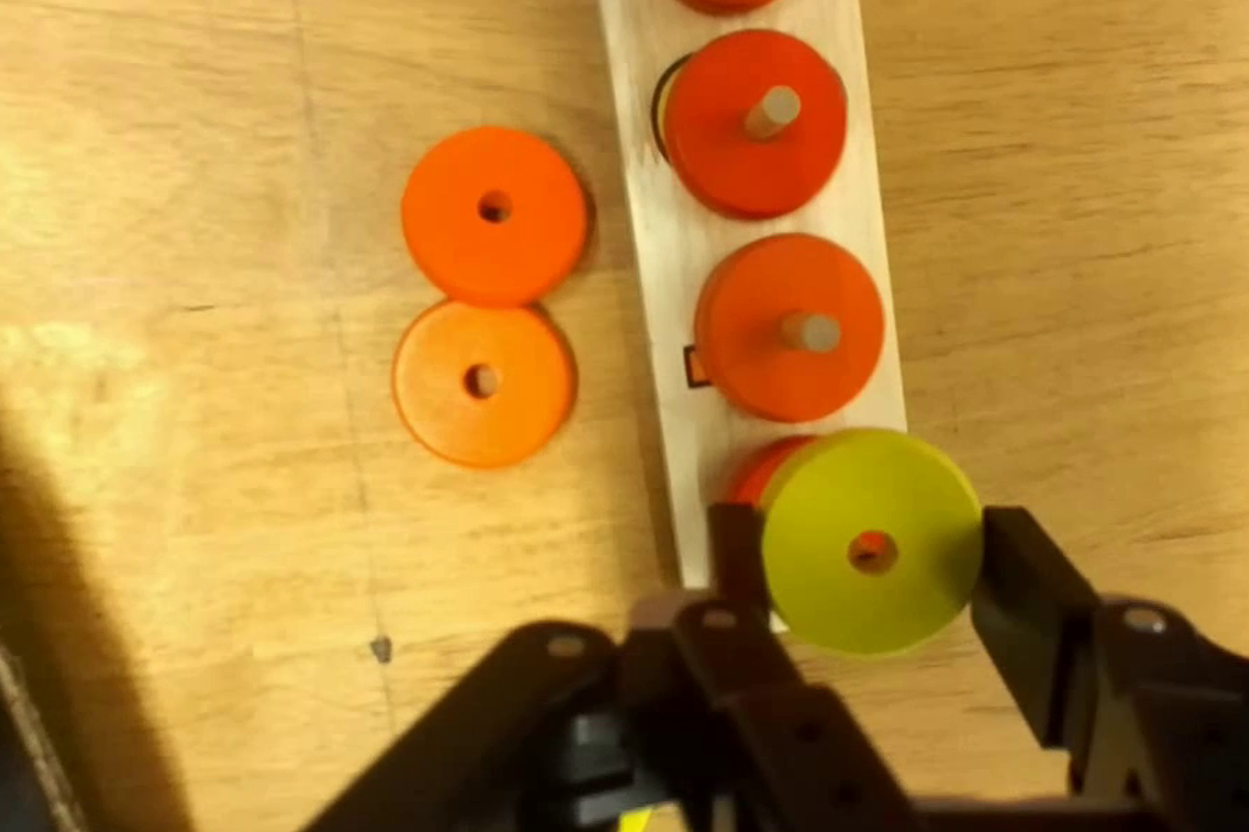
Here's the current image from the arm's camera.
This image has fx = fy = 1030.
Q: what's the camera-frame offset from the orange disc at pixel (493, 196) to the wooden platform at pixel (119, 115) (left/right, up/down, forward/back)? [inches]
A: 3.0 inches to the left, 0.7 inches up, 0.0 inches forward
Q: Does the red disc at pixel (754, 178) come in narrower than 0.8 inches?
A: No
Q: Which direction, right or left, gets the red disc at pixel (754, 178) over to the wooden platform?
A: Left
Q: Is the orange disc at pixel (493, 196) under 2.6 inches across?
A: Yes
